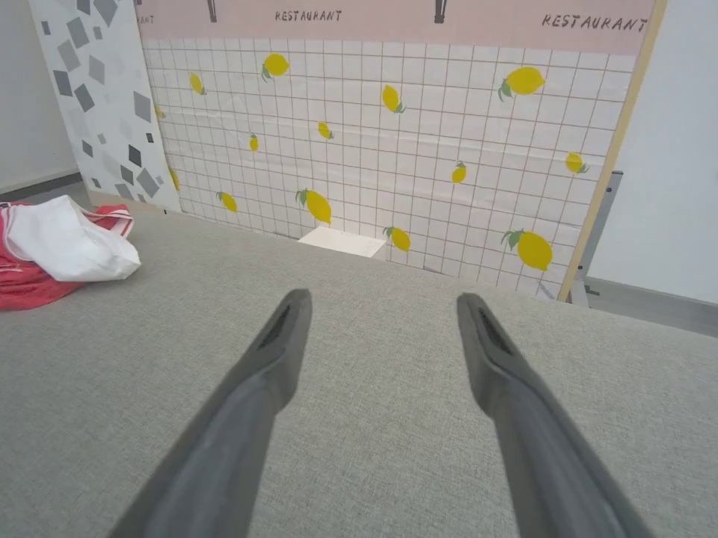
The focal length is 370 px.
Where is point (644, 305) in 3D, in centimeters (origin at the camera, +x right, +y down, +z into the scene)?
(78.3, 10.0, 96.9)

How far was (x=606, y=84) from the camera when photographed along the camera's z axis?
65.5 centimetres

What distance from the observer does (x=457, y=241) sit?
929 mm

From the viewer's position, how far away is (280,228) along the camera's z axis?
3.812 ft

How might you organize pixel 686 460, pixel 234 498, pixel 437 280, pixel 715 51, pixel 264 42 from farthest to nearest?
1. pixel 264 42
2. pixel 715 51
3. pixel 437 280
4. pixel 686 460
5. pixel 234 498

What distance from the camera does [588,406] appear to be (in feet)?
0.874

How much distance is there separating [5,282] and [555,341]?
533 millimetres

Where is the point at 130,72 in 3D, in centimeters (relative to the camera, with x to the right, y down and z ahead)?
(-70.1, -60.6, 112.6)

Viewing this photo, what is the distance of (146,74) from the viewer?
1105 millimetres

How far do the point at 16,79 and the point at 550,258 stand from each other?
85.09 inches

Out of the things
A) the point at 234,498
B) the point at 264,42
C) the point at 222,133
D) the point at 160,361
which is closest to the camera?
the point at 234,498

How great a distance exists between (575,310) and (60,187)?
2231mm

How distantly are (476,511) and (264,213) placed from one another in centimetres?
108.0

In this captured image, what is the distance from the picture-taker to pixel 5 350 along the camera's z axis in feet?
1.048

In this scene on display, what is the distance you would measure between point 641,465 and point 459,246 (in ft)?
2.401

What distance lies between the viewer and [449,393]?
0.909 ft

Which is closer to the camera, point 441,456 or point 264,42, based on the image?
point 441,456

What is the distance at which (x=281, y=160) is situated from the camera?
1049 millimetres

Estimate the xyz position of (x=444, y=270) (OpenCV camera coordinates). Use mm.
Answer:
(231, 3, 978)

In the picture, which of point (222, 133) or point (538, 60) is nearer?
point (538, 60)

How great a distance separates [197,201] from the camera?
127.8 centimetres

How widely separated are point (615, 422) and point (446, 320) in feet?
0.508

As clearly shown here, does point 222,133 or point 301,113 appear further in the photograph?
point 222,133
